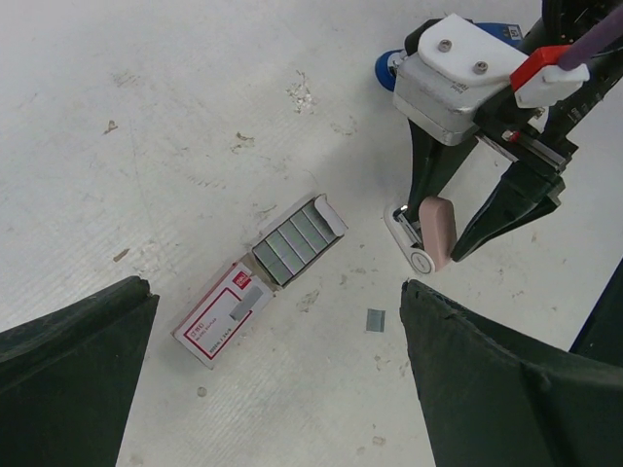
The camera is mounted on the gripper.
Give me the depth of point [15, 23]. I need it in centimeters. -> around 28.1 cm
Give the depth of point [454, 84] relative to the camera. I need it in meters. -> around 0.199 m
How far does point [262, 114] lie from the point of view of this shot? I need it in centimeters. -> around 33.8 cm
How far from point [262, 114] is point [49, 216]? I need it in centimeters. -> around 17.3 cm
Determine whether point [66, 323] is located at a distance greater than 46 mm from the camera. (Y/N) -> Y
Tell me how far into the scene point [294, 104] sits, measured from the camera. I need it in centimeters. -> around 35.0 cm
